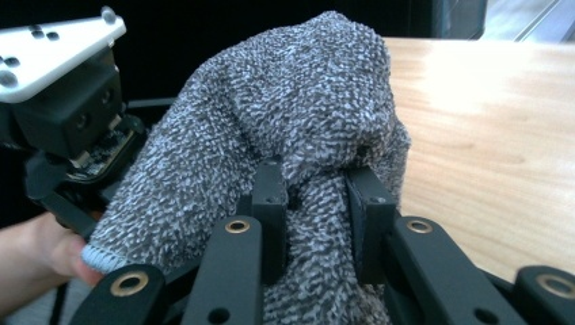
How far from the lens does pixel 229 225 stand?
7.0cm

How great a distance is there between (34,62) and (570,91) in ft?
1.440

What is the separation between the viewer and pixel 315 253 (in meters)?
0.078

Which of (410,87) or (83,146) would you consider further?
(410,87)

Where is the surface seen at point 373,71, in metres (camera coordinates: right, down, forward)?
(0.030, -0.032, 0.102)

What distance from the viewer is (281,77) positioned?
104mm

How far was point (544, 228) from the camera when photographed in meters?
0.207

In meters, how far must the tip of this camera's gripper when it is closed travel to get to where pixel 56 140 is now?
0.109

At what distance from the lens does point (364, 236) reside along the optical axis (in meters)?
0.075

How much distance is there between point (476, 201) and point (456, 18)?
1.647m

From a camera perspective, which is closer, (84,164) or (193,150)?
(193,150)

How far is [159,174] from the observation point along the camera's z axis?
89mm

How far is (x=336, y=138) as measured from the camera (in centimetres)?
8.6

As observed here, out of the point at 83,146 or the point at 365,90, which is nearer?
the point at 365,90

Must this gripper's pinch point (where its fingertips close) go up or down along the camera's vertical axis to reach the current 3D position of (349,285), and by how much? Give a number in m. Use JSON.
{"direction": "down", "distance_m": 0.025}

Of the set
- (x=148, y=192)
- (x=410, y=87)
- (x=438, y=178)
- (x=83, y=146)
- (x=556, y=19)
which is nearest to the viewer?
(x=148, y=192)

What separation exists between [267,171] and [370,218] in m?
0.033

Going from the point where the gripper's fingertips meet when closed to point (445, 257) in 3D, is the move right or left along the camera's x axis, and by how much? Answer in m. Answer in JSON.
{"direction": "right", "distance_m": 0.023}

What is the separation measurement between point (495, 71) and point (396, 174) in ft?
1.148

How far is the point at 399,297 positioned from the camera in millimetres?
65

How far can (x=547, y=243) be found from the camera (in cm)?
19.9

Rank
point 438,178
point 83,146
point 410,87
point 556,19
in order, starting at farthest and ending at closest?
point 556,19, point 410,87, point 438,178, point 83,146

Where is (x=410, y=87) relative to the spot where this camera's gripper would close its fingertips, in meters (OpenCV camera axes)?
(0.158, -0.108, 0.286)

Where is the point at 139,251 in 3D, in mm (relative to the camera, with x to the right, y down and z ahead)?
(-40, 24, 79)

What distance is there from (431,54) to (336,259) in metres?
0.469

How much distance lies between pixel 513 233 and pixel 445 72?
0.265m

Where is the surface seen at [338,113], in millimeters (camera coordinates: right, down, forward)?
(15, -15, 87)
